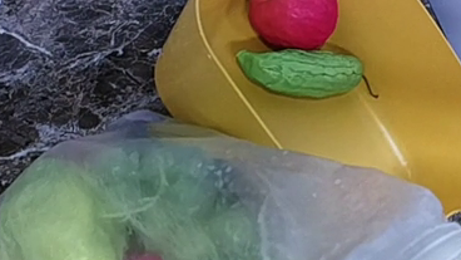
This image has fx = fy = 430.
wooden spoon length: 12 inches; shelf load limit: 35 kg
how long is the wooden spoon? 12 inches
Not the pixel distance, the real one: how far is the object at column 301, row 72 from the yellow basket at column 430, row 83, in centimeters? Reply in plain English. Looks like 13.2 cm.
Quick check: the object at column 301, row 72 wider than 9 cm? no
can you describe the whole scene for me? a yellow container sits on a dark, marbled surface with a round pinkish-red item and a green, ridged vegetable-like item inside. in front of it is a cloudy see-through plastic bag holding some greenish things and a bit of red.
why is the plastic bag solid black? it isn't, it's cloudy and see-through
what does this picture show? it shows a yellow container with a red round item and a green bumpy one in it, next to a translucent plastic bag of produce-like things on a dark marbled surface.
